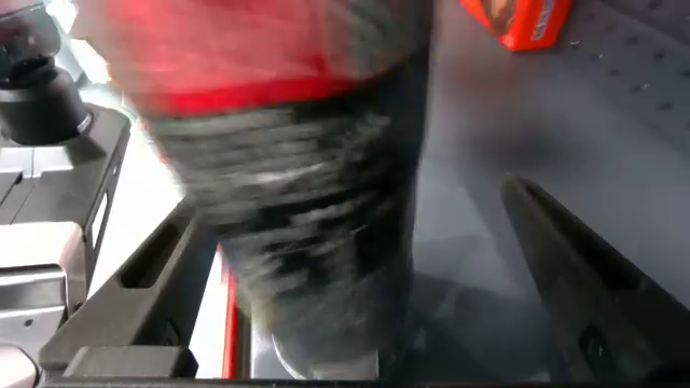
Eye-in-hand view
As for the surface at (574, 349) and the surface at (438, 94), the farther away is the surface at (438, 94).
The Euclidean distance from the surface at (644, 281) to the surface at (58, 357) measures 11.6 cm.
The surface at (607, 33) has a depth from the camera of 29.8 cm.
Between the surface at (626, 106) and the surface at (644, 281), the more distant from the lens is the surface at (626, 106).
The camera sees the surface at (58, 357) at a depth of 6.2 cm.
The surface at (511, 58) sits 36.9 cm from the camera.
distance from the surface at (607, 33) to the surface at (511, 58) is roughly 8.6 cm
